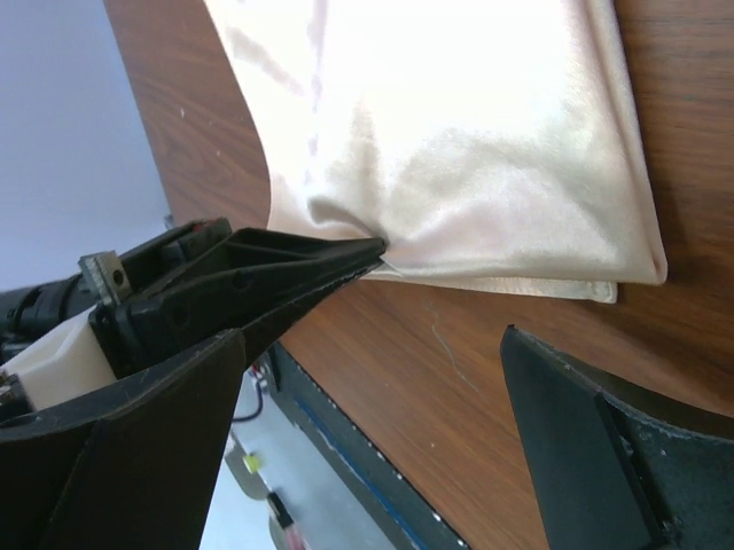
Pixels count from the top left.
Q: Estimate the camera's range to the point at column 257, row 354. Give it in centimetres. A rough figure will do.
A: 20 cm.
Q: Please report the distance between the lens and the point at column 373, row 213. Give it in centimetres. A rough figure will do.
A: 23 cm.
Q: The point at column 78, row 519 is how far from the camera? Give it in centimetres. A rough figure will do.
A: 7 cm.
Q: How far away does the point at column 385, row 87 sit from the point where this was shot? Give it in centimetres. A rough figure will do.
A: 19 cm.
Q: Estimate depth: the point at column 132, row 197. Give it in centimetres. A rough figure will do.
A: 70 cm.
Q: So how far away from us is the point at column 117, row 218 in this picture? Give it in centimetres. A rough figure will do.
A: 71 cm.
